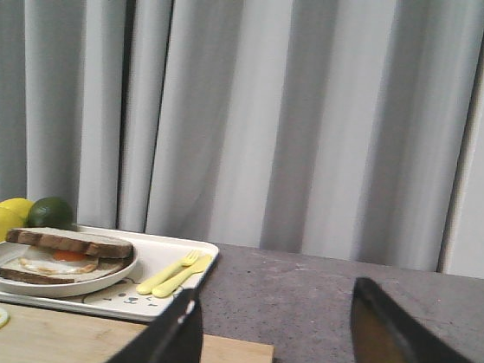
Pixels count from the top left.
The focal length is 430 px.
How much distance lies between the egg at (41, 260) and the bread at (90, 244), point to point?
approx. 68 millimetres

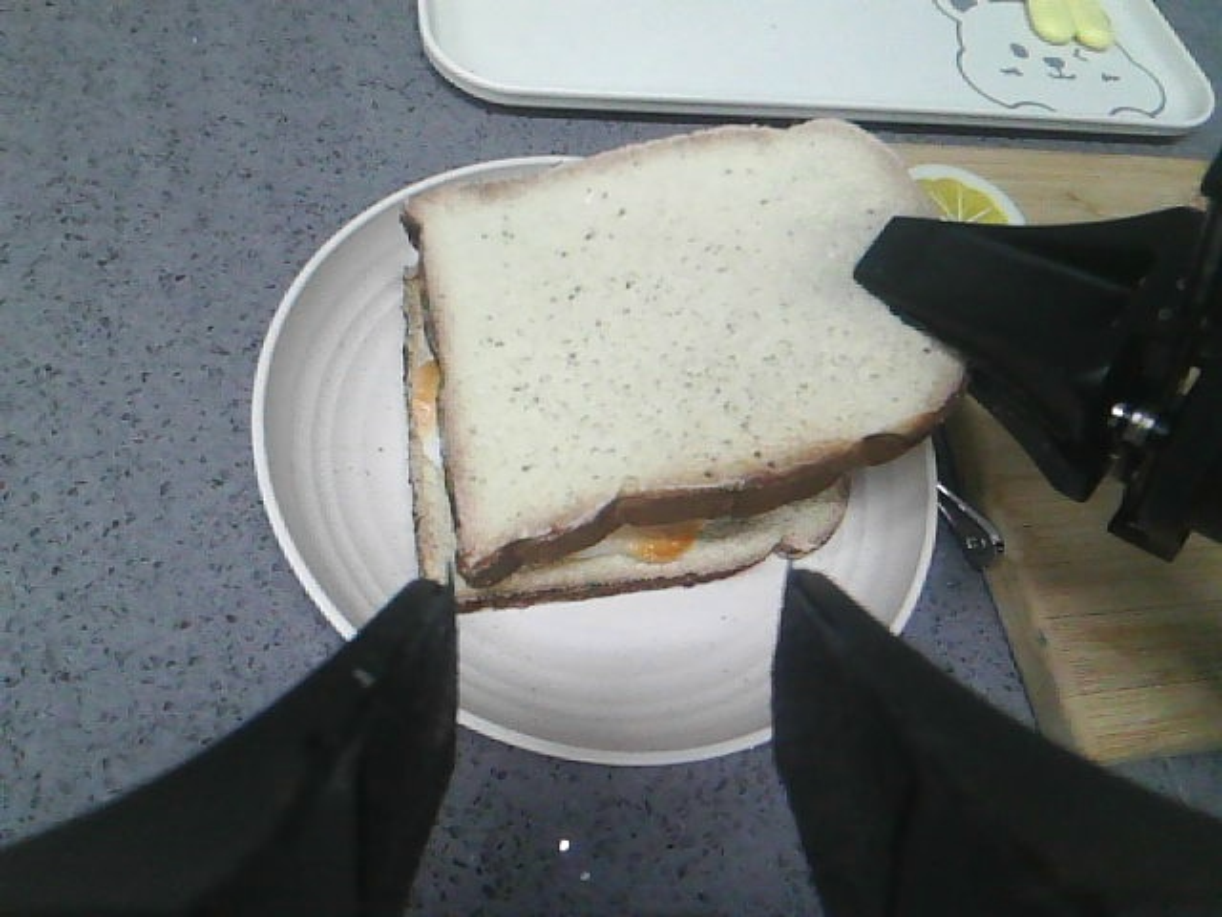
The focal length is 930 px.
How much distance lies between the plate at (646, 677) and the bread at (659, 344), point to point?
approx. 91 millimetres

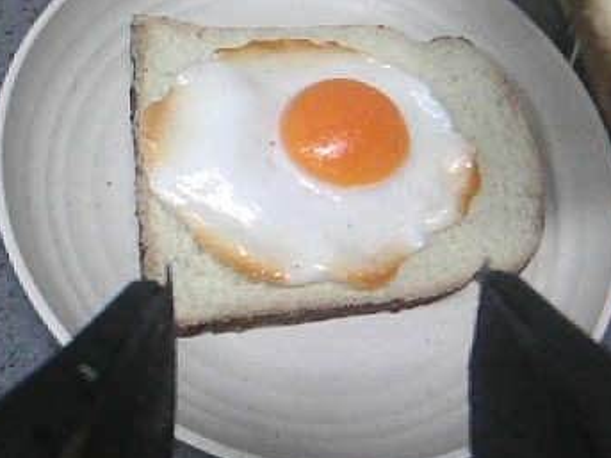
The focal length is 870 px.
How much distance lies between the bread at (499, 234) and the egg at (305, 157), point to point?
approx. 68 millimetres

